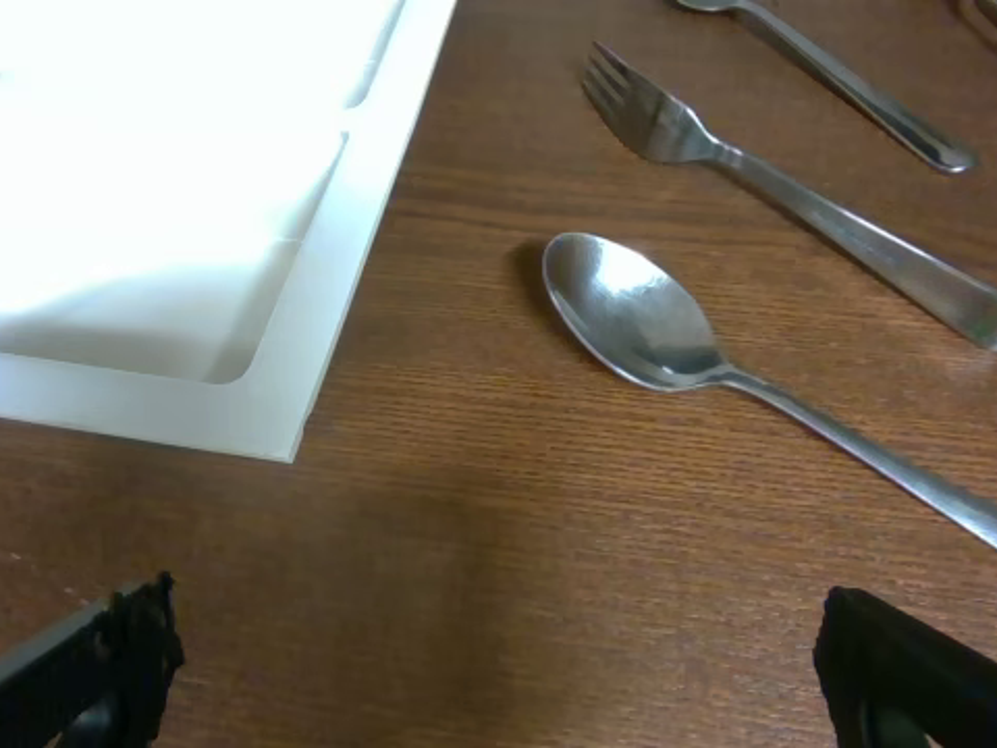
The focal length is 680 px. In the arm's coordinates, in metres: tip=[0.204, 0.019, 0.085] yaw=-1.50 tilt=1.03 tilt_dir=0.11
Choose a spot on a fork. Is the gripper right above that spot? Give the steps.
Fork: pixel (651, 121)
Going straight down, the gripper lands at: (516, 711)
Gap right in the picture ~ 0.058 m
Gap up in the picture ~ 0.210 m
Picture right, in the arm's axes = (cos(yaw), sin(yaw)) = (cos(-1.50), sin(-1.50)) = (0.071, -0.997)
Picture up, in the arm's axes = (-sin(yaw), cos(yaw)) = (0.997, 0.071)
Move = gap right * picture right + gap up * picture up = 0.058 * (0.071, -0.997) + 0.210 * (0.997, 0.071) = (0.213, -0.043) m
Target = tip + move = (0.204, 0.019) + (0.213, -0.043) = (0.417, -0.024) m
Distance to move = sqrt(0.213**2 + (-0.043)**2) = 0.217 m
Lined up (within 0.02 m)? 0.217 >= 0.02, so no
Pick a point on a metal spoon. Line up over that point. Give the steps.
Metal spoon: pixel (941, 152)
Going straight down, the gripper lands at: (516, 711)
Gap right in the picture ~ 0.172 m
Gap up in the picture ~ 0.197 m
Picture right, in the arm's axes = (cos(yaw), sin(yaw)) = (cos(-1.50), sin(-1.50)) = (0.071, -0.997)
Picture up, in the arm's axes = (-sin(yaw), cos(yaw)) = (0.997, 0.071)
Move = gap right * picture right + gap up * picture up = 0.172 * (0.071, -0.997) + 0.197 * (0.997, 0.071) = (0.209, -0.157) m
Target = tip + move = (0.204, 0.019) + (0.209, -0.157) = (0.413, -0.138) m
Distance to move = sqrt(0.209**2 + (-0.157)**2) = 0.261 m
Lined up already (within 0.02 m)? 0.261 >= 0.02, so no
